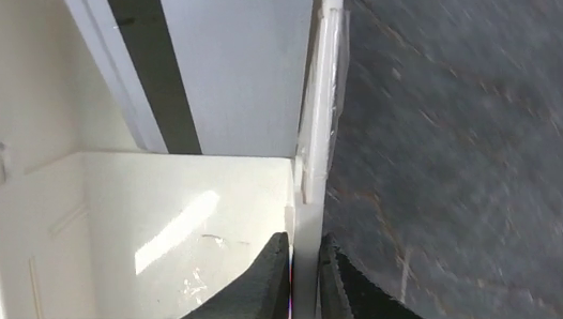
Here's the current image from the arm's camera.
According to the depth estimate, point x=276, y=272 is 0.107 m from the camera.
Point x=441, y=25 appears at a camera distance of 0.176 m.
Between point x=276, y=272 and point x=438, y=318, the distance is 0.135 m.
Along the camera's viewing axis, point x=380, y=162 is 0.189 m out.
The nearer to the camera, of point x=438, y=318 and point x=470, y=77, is point x=470, y=77.
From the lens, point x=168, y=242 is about 0.182 m away.
